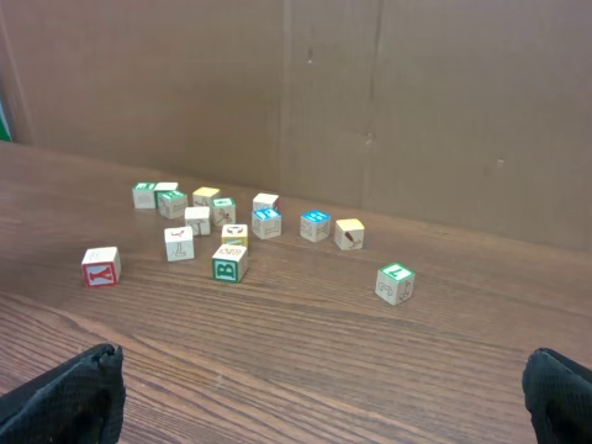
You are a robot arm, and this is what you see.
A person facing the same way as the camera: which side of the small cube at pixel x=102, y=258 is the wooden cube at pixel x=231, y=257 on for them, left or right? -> right
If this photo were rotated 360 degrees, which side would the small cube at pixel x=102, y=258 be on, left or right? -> left
